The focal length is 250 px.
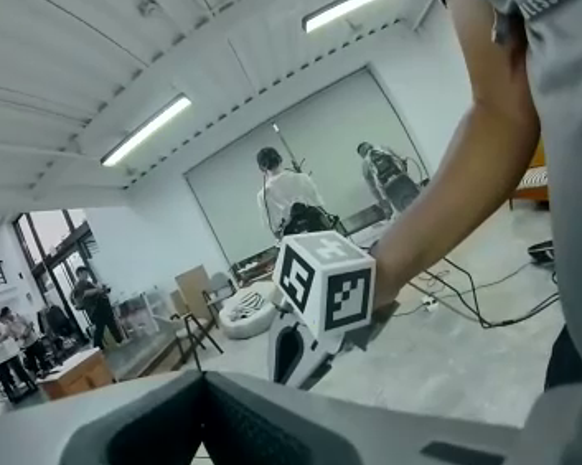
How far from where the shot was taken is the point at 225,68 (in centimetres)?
249.2

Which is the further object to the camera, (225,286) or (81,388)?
(225,286)

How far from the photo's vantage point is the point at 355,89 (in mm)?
3776

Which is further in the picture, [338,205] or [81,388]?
[338,205]

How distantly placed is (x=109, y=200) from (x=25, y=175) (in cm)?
169.0

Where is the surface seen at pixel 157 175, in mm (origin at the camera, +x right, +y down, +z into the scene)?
(-2227, -1043, 3822)

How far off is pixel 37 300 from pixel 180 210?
4.803 metres

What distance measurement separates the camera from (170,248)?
3997 millimetres

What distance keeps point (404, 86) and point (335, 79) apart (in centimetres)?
105.6

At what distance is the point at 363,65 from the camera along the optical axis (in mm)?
3626

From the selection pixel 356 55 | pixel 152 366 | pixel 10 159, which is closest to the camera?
pixel 10 159

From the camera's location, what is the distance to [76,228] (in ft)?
12.978

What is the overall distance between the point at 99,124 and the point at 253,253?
3.001m

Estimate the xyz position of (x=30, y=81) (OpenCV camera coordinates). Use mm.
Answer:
(-1696, -1181, 988)

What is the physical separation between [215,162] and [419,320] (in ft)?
11.584

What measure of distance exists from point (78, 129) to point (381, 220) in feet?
13.951

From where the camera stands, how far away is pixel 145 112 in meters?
2.330

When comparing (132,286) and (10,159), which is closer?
(10,159)

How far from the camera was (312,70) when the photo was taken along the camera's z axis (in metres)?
3.622

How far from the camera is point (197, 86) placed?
249.6 centimetres

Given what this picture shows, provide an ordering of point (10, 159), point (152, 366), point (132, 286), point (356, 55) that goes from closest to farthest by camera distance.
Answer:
1. point (10, 159)
2. point (152, 366)
3. point (356, 55)
4. point (132, 286)

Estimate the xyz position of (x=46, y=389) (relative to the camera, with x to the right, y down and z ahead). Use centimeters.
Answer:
(-215.7, 150.8, 128.9)

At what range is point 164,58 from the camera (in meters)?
1.742
